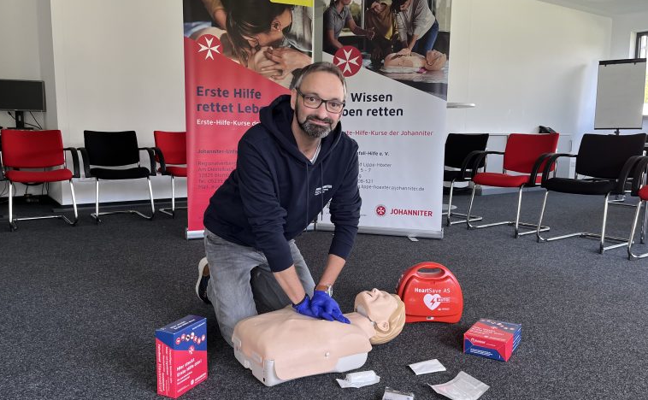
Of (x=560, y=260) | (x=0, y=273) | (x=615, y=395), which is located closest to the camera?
(x=615, y=395)

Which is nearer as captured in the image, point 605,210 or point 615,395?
point 615,395

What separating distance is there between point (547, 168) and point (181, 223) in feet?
10.8

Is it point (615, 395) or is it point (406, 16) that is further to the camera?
point (406, 16)

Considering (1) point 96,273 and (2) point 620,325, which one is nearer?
(2) point 620,325

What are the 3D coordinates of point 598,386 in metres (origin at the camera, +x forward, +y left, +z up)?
(1.67, -0.94, -0.64)

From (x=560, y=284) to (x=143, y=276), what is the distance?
244 cm

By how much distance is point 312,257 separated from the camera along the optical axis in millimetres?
3405

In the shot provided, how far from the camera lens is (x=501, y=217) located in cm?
517

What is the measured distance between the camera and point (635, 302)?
8.34ft

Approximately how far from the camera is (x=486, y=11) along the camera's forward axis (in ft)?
23.3

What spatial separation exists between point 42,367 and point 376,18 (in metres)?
3.30

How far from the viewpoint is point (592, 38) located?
27.6 ft

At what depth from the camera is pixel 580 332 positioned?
2.14 metres

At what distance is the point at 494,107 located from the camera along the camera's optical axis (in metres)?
7.42

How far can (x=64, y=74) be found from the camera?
5.16 metres

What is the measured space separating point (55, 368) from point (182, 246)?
1.93m

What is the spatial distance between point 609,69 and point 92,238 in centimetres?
817

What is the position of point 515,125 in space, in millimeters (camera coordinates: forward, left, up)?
(7702, -3025, 1180)

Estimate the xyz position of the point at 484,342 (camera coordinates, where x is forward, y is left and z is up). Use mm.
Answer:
(1873, -613, -544)

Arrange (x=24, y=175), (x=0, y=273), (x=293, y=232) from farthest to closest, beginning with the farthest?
(x=24, y=175)
(x=0, y=273)
(x=293, y=232)

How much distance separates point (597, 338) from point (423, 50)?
8.36 feet

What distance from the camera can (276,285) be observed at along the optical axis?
2.04m
